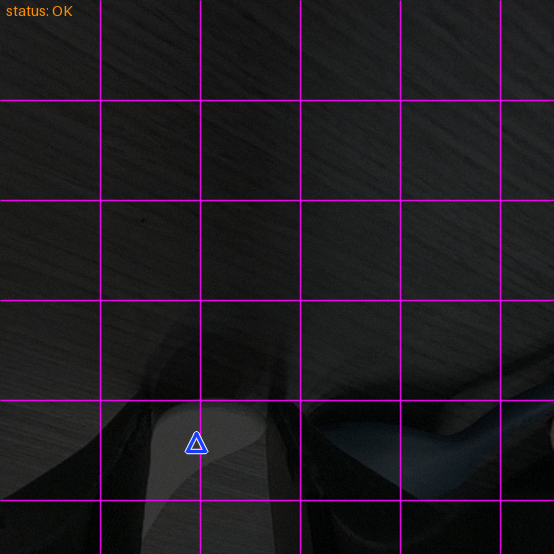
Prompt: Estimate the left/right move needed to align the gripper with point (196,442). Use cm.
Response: left by 0.4

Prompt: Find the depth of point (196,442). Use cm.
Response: 15.3

